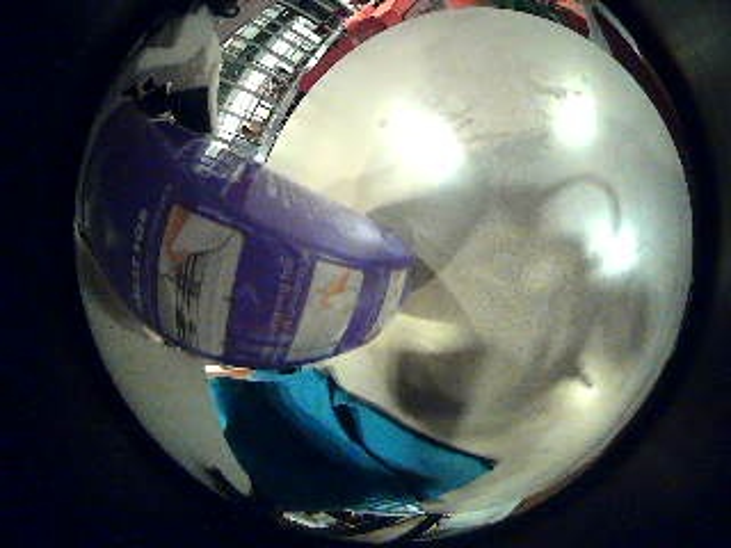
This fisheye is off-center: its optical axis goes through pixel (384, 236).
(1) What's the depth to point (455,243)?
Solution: 9.5 centimetres
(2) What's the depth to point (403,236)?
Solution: 11.8 centimetres
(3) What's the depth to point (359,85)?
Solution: 20.7 centimetres
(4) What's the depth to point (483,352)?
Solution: 7.3 centimetres
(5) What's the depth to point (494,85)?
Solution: 9.1 centimetres
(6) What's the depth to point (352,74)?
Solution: 23.8 centimetres
